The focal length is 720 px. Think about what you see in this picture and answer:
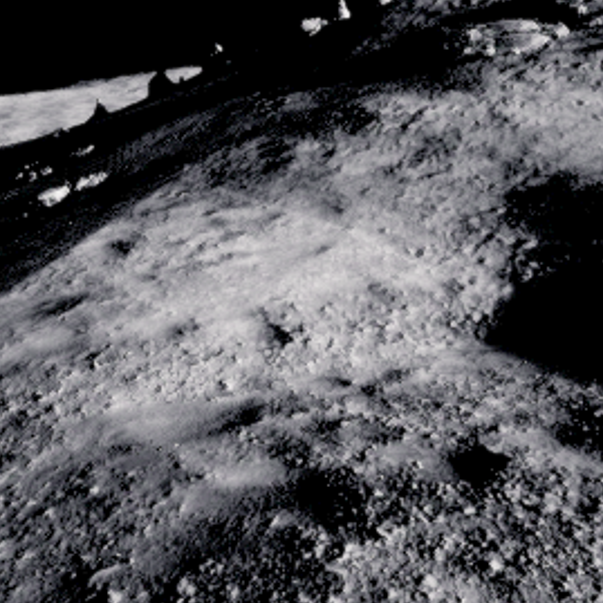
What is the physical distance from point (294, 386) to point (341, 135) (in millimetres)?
12971

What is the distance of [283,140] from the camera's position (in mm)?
19344

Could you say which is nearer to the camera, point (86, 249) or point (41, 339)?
point (41, 339)

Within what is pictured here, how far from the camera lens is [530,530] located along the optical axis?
377 centimetres

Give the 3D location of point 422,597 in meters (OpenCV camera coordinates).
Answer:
(0.53, 1.30, 3.06)

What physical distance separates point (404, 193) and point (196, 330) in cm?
730

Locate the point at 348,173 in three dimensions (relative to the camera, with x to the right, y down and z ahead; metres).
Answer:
(0.82, -2.43, 15.68)

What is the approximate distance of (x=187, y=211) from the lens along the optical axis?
44.8ft

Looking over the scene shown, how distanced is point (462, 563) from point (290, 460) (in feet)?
5.35

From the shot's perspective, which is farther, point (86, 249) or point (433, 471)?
point (86, 249)

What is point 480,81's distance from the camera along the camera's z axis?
22.3m

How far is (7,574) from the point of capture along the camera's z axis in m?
3.56

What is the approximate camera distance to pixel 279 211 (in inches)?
537

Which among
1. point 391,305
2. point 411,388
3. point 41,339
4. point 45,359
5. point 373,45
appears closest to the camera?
point 411,388

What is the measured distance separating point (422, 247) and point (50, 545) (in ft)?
29.0

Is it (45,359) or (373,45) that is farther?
(373,45)

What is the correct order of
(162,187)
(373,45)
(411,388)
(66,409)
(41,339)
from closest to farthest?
(66,409) < (411,388) < (41,339) < (162,187) < (373,45)

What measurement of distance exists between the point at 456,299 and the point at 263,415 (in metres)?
4.80

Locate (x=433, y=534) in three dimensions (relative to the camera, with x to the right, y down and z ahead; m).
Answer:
(0.68, 1.22, 3.69)

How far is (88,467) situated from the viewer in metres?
4.84

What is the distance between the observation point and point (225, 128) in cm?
2331

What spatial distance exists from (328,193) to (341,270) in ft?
14.3

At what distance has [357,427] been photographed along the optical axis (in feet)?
18.1
